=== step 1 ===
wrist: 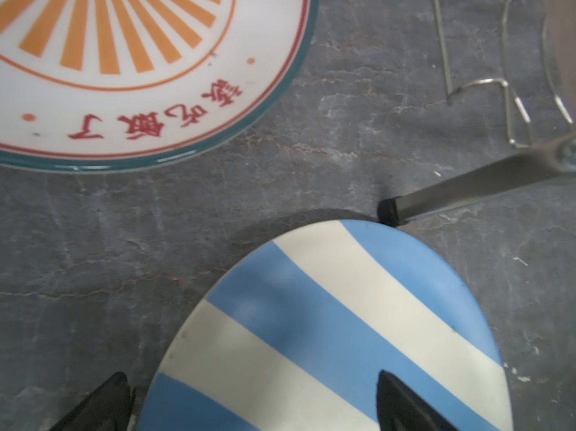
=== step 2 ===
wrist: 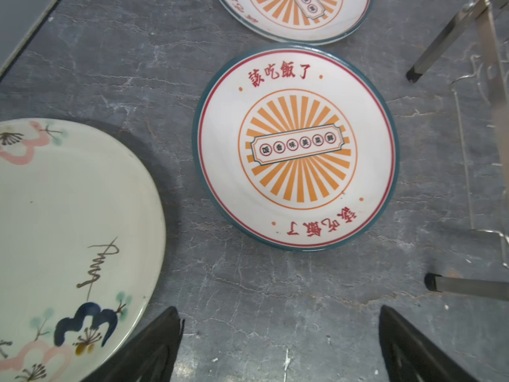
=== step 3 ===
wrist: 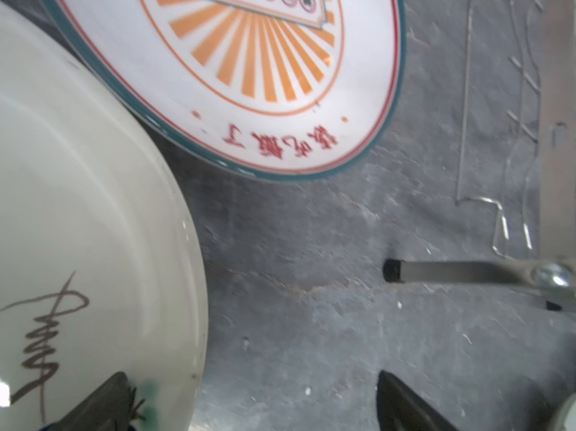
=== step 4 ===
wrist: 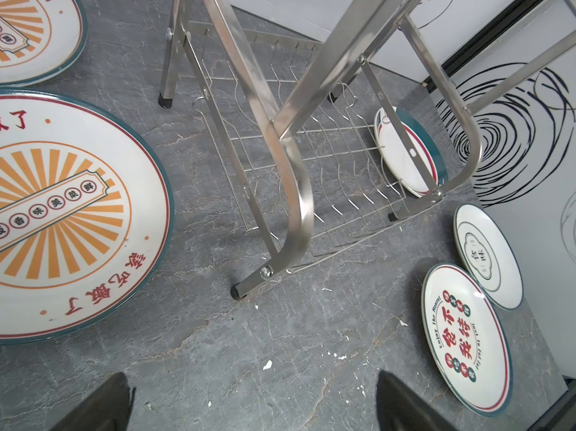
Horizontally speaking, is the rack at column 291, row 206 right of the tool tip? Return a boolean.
true
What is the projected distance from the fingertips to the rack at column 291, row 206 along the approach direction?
about 3.5 inches
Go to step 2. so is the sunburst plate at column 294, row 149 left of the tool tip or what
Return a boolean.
false
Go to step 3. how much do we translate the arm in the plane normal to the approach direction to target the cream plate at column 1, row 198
left 3.2 inches, then up 2.3 inches
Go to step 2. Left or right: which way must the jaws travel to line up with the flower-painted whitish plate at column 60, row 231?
left
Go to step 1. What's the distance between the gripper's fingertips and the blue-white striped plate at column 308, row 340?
about 1.4 inches
